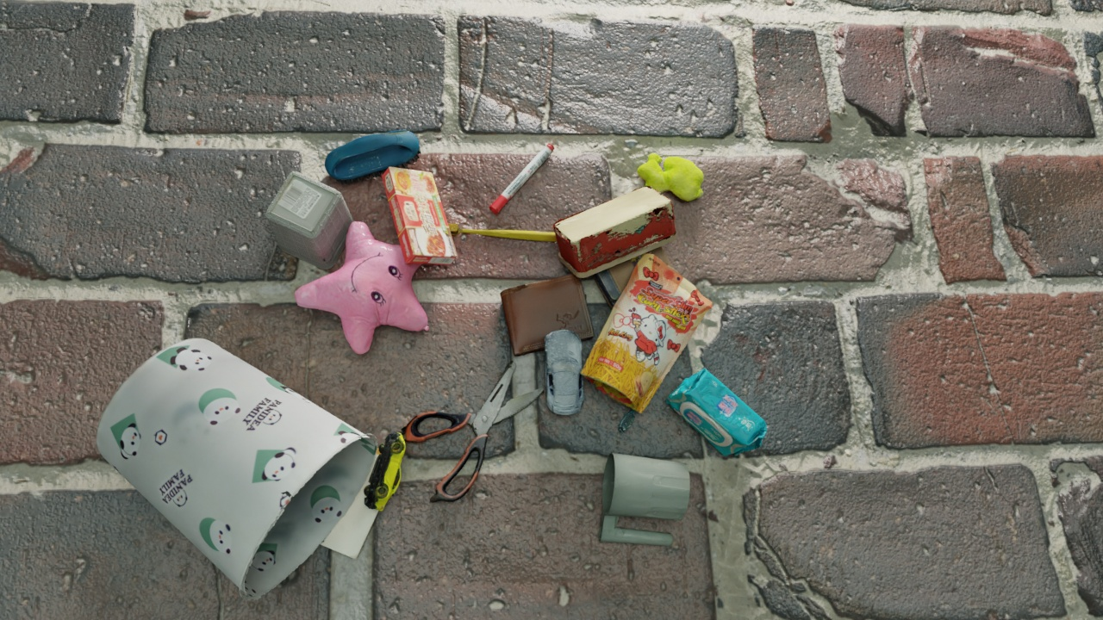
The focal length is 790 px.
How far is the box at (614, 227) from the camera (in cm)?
115.7
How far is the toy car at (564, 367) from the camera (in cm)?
111.7
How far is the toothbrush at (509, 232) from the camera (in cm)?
118.9
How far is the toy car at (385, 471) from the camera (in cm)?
104.7
